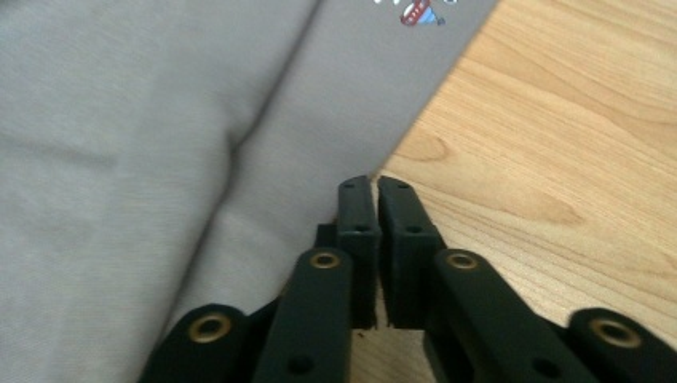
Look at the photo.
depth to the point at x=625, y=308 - 10.9 cm.
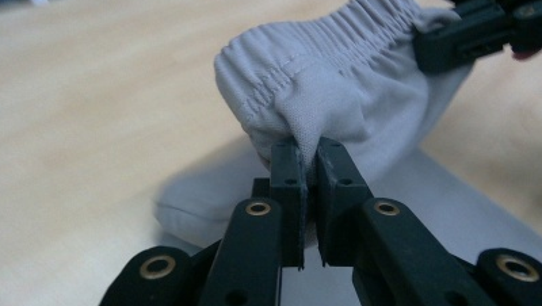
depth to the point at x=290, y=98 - 9.9 cm.
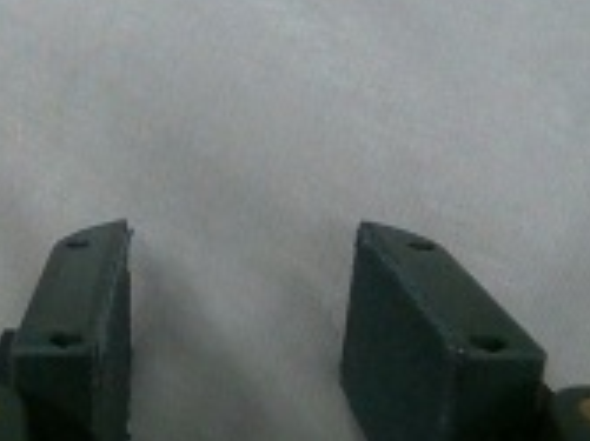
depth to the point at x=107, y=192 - 10.8 cm.
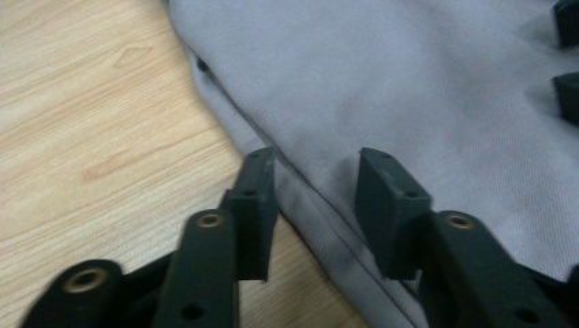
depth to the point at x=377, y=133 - 10.6 cm.
